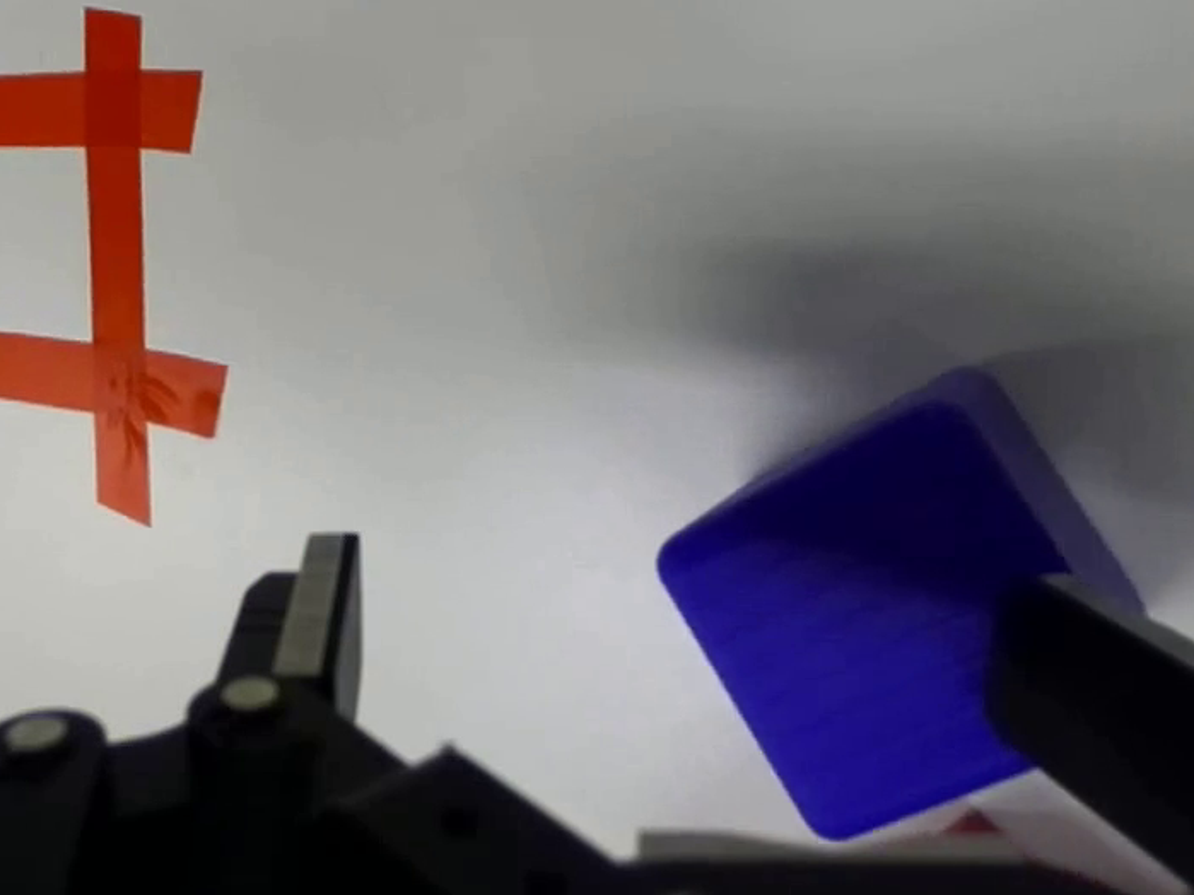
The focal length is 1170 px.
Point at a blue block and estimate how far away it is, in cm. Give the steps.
Location: (839, 576)
Edge pixels: (816, 449), (1012, 776)
Apparent span = sqrt((1012 - 816)^2 + (776 - 449)^2) = 381 px
Real span ≈ 5.0 cm
Depth = focal length * real span / apparent span = 1170 * 5.0 / 381 = 15.4 cm
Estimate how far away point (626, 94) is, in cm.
21.9
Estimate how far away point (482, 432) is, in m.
0.245
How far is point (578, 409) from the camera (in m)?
0.233
